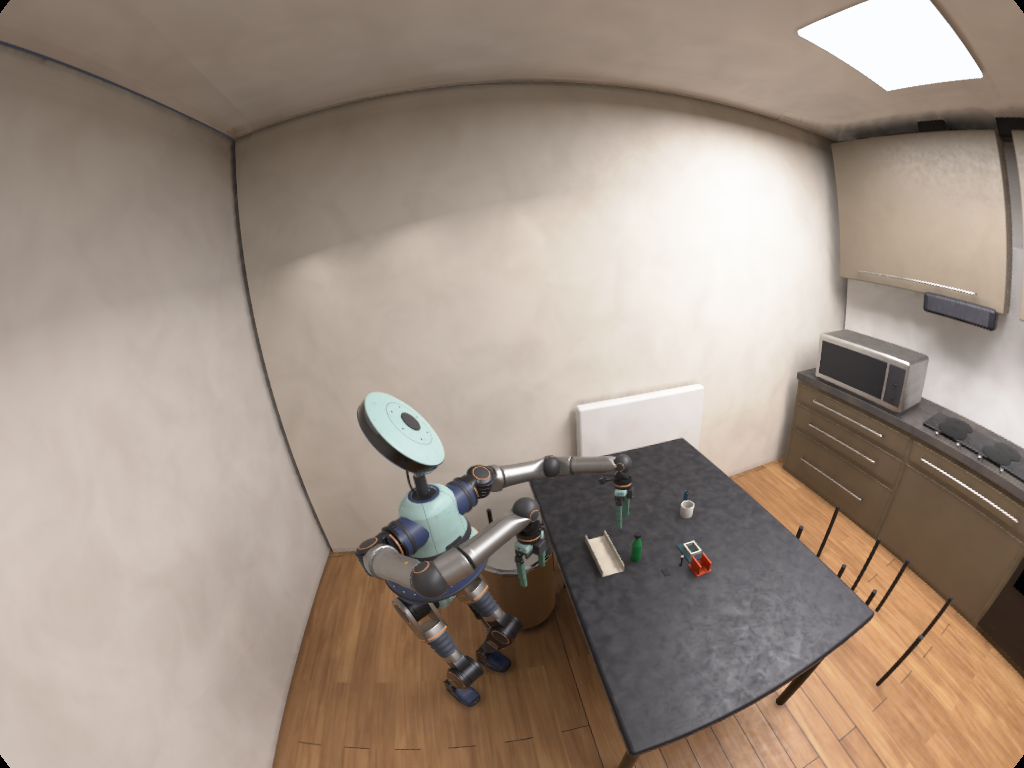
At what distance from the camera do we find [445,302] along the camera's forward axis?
2102 millimetres

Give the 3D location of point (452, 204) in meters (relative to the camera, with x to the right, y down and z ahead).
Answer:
(-0.329, -0.993, 1.934)

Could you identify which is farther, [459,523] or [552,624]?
[552,624]

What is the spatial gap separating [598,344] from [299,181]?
206.5 centimetres

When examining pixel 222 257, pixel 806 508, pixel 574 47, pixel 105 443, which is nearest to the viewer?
pixel 105 443

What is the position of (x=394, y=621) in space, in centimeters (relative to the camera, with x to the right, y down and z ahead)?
(-70.9, 143.3, 191.7)

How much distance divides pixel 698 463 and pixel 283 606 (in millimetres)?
2503

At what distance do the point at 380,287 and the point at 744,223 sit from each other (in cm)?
247.8

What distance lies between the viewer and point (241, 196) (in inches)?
66.38

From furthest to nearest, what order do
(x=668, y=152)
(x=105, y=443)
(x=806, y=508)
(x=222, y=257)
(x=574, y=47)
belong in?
(x=806, y=508) → (x=668, y=152) → (x=222, y=257) → (x=574, y=47) → (x=105, y=443)

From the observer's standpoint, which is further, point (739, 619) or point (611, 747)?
point (611, 747)

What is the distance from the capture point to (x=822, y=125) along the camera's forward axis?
1810mm

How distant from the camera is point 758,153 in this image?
204.0 centimetres

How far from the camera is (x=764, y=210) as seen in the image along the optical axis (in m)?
2.186

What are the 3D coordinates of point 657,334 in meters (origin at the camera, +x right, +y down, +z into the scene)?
(0.952, -0.324, 2.357)

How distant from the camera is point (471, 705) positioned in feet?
4.492

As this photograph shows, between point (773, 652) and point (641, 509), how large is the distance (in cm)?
90.3

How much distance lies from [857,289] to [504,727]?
162.25 inches

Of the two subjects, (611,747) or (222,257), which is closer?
(611,747)

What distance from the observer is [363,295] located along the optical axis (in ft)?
6.607

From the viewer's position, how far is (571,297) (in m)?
2.200

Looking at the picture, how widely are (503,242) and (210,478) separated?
6.464 feet

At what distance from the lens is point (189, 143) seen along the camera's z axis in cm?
116.7
